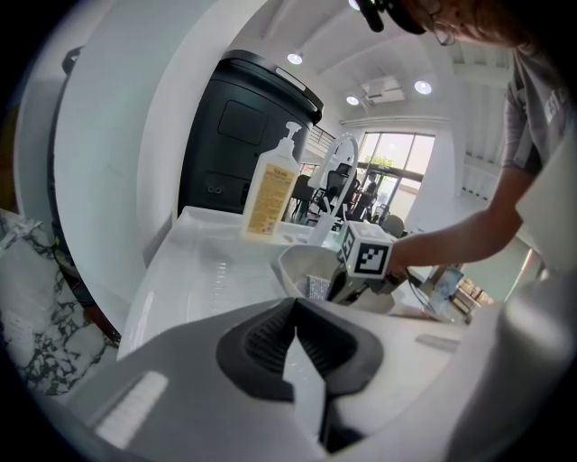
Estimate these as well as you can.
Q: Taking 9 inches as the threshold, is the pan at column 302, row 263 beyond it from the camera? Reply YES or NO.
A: YES.
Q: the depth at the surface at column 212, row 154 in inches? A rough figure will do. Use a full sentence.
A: The surface at column 212, row 154 appears at a camera distance of 15 inches.
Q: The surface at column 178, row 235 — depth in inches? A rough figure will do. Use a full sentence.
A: The range from the camera to the surface at column 178, row 235 is 9 inches.
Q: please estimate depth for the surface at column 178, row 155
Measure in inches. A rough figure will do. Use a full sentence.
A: The surface at column 178, row 155 has a depth from the camera of 10 inches.
